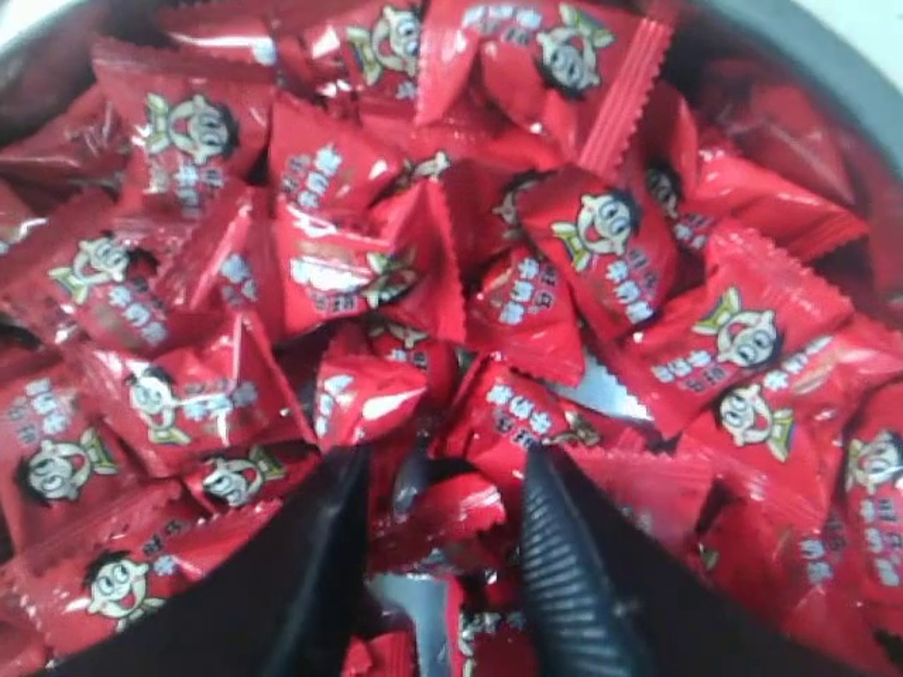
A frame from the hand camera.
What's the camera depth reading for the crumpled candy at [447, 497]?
12.9 centimetres
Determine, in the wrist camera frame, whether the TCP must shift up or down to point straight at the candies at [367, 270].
Up
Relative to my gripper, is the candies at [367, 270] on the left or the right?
Left
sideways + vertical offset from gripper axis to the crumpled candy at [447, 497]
0.0 centimetres to the right, 0.6 centimetres down
